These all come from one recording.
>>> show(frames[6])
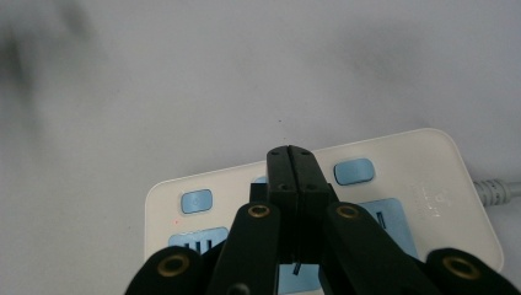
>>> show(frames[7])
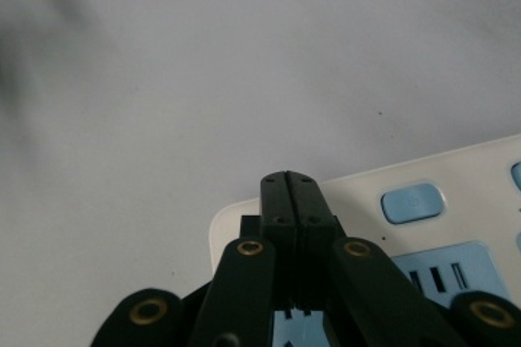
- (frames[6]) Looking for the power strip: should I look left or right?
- right
